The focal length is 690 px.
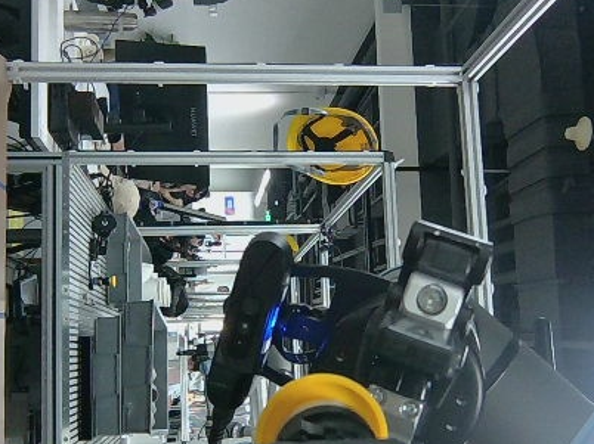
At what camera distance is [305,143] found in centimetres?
220.5

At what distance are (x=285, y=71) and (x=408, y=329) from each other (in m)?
1.23

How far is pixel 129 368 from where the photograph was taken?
1.99 metres

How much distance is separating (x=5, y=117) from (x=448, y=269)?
3.881ft

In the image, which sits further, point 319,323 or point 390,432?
point 319,323

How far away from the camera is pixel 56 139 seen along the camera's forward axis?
6.787 feet

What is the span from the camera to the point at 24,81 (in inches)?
52.28

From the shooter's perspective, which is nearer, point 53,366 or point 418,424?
point 418,424

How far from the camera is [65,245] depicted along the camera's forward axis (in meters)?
1.82

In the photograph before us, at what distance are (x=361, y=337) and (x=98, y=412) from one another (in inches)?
70.02

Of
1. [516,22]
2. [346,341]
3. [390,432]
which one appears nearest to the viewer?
[390,432]

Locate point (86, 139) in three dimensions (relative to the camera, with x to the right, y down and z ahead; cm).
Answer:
(-68.1, -26.6, 226.4)

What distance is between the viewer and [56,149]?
1994 millimetres

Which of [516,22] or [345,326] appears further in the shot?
[516,22]

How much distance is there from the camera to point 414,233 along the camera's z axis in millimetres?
294

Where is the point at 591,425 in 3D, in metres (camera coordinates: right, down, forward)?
(0.182, 0.126, 0.419)

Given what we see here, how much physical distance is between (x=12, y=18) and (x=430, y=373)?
2142mm

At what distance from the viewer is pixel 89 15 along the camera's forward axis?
8.225ft

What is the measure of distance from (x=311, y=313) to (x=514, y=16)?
3.522 feet

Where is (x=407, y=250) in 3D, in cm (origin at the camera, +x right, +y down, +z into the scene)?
(4.7, 1.2, 29.6)

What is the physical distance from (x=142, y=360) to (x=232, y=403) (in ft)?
5.77

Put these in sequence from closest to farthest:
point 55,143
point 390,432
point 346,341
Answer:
point 390,432, point 346,341, point 55,143

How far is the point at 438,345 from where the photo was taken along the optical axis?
260mm
